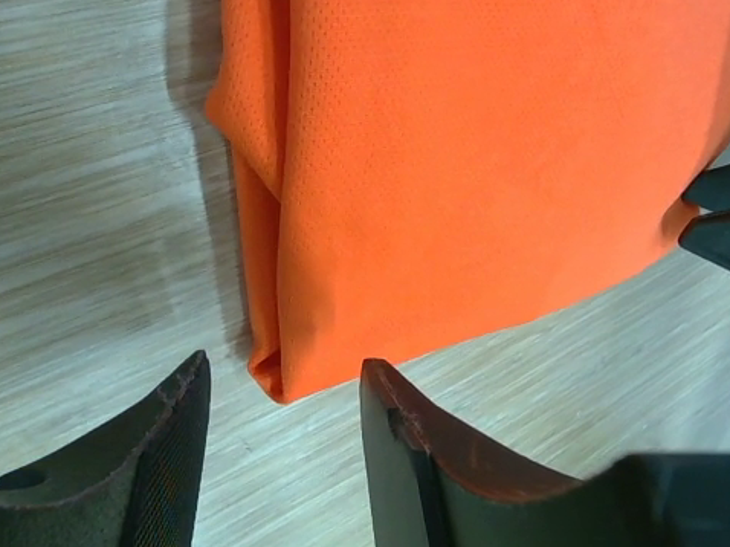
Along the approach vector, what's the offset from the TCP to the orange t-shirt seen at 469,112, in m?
around 0.058 metres
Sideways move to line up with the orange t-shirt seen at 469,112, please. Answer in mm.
right 49 millimetres
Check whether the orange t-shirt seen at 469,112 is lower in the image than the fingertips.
no
